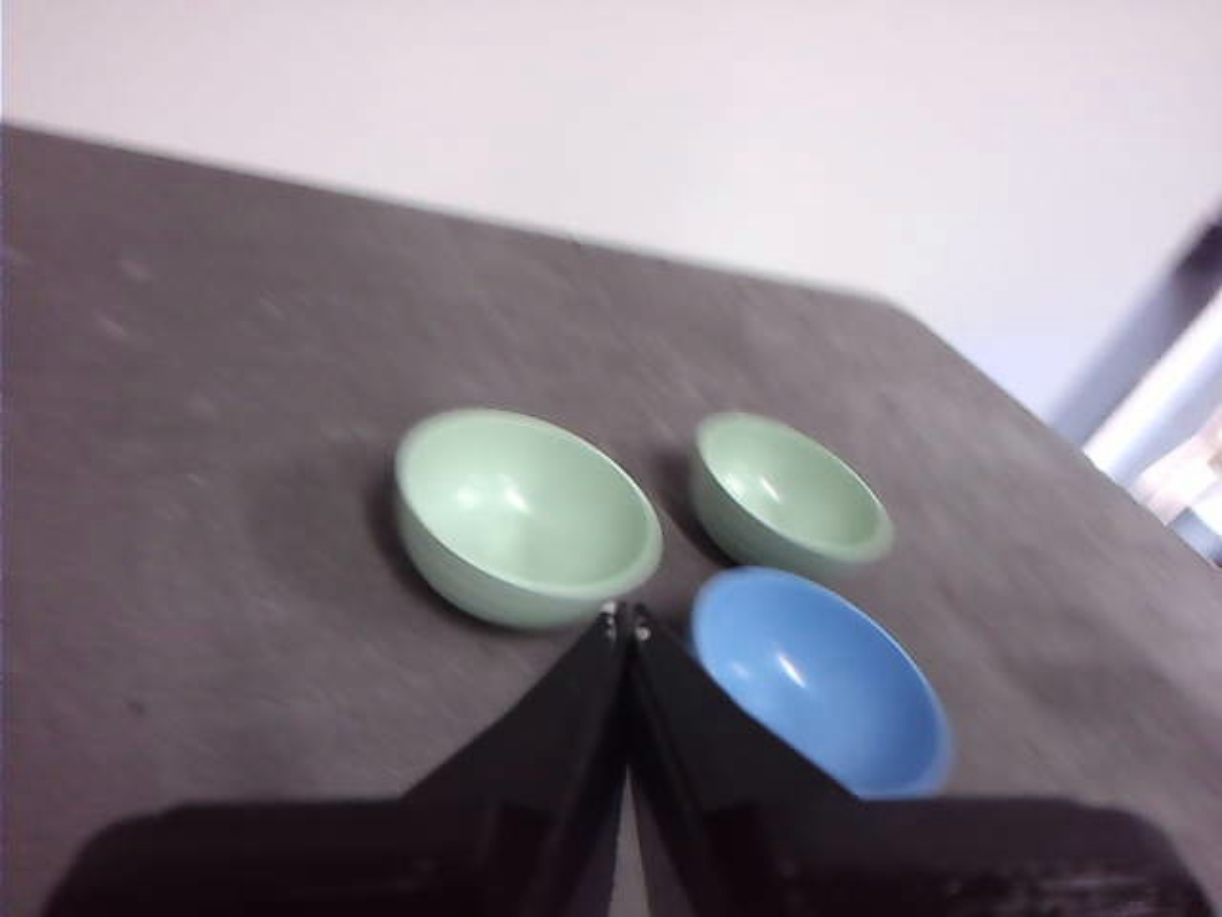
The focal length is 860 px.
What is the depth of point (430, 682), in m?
0.392
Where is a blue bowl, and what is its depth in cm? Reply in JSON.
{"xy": [821, 681], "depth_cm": 48.1}
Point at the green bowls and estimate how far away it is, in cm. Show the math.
Pixel: (526, 516)
Edge pixels: (396, 519), (659, 519)
Span in pixels = 659 - 396 = 263 px
Physical span ~ 13.9 cm
Distance = focal length * physical span / span in pixels = 860 * 13.9 / 263 = 45.5 cm
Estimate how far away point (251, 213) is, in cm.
67.0
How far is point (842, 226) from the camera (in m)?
1.088
